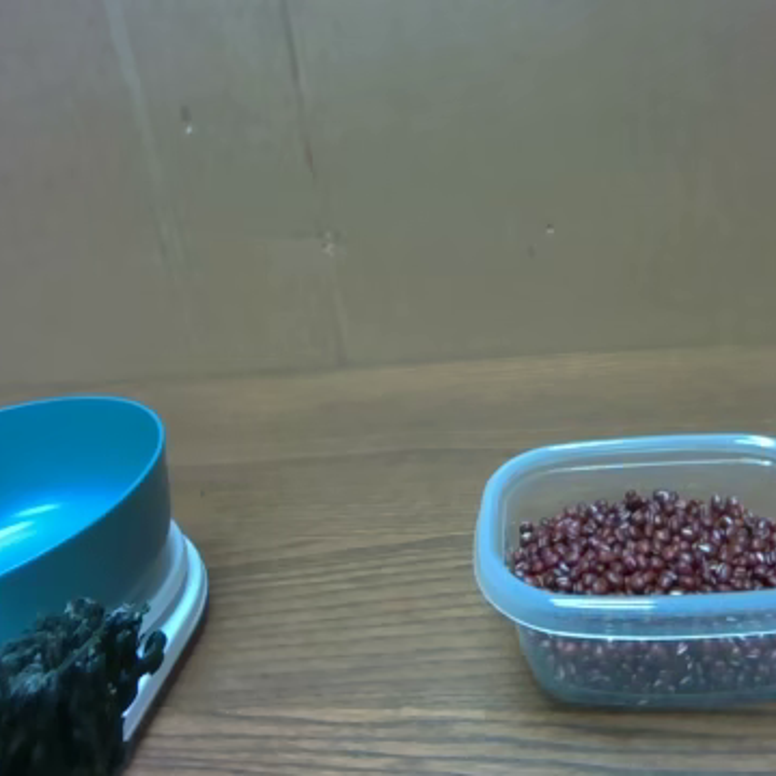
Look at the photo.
**Suppose the white scale seen at (x=171, y=585) gets flicked horizontally so it crosses the whole picture before leaving. Does it go left or right?**
right

**To tow the white scale seen at (x=171, y=585) further from the centre of the photo, which side of it should the rope be tied to, left or right?**
left

